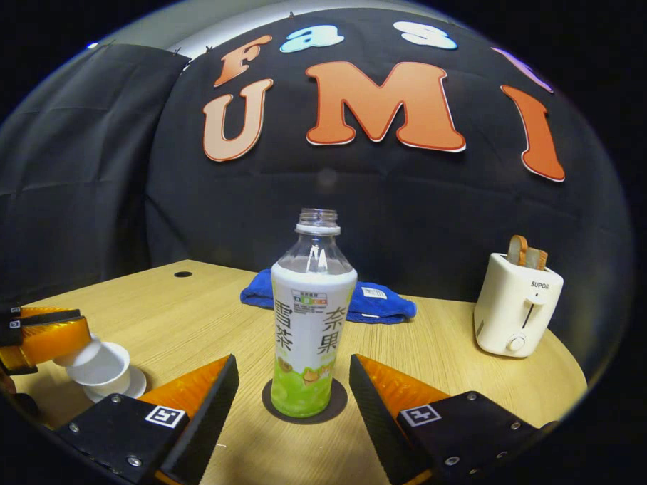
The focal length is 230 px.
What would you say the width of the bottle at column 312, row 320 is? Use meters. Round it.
0.04 m.

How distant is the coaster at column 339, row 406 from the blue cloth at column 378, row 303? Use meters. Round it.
0.24 m.

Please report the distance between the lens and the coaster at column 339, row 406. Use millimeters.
184 mm.

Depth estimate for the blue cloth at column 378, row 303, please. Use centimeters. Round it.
38 cm.

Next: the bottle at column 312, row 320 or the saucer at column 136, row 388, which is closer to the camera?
The bottle.

